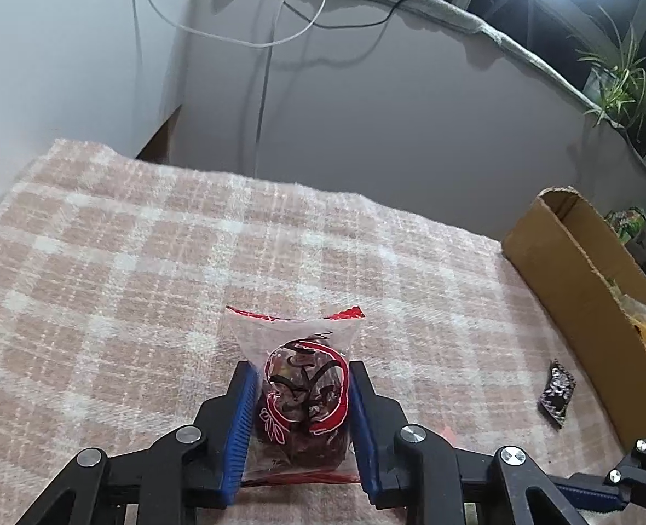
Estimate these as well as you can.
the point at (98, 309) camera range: 125 millimetres.
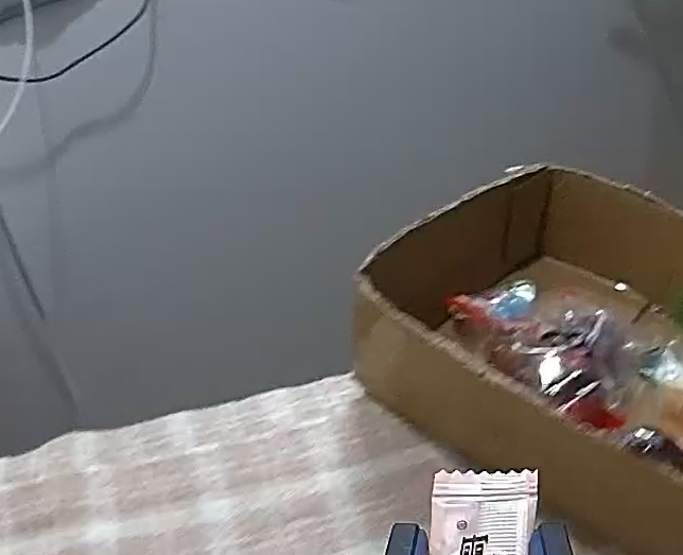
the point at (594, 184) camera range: 335 millimetres.
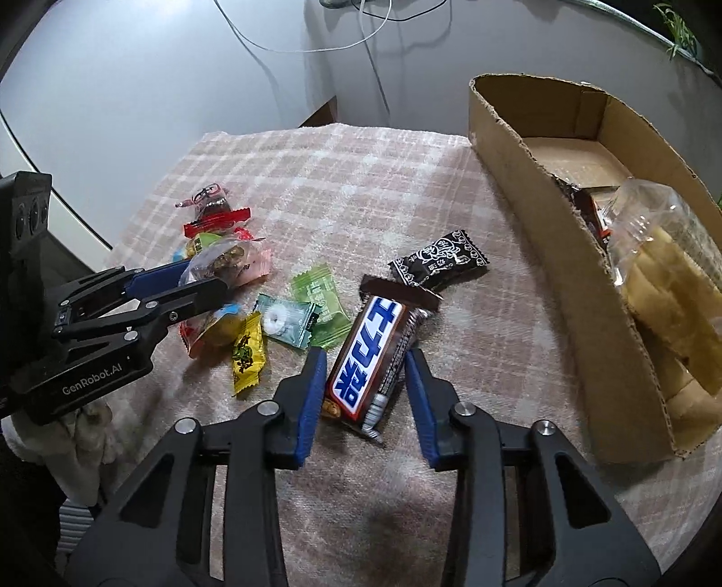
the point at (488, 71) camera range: 393 millimetres.
